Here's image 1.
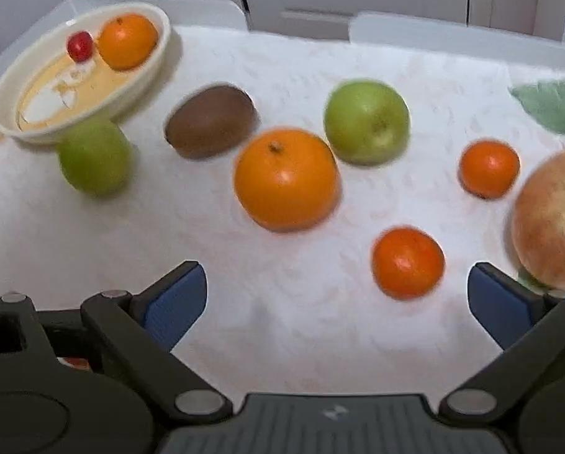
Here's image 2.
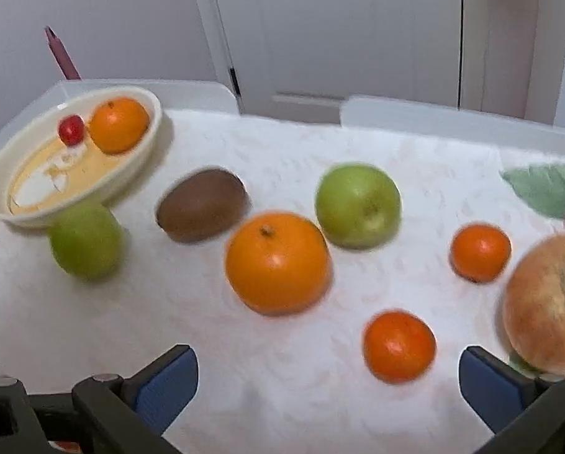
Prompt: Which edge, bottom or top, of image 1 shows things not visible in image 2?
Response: bottom

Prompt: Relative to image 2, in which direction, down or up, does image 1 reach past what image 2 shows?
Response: down

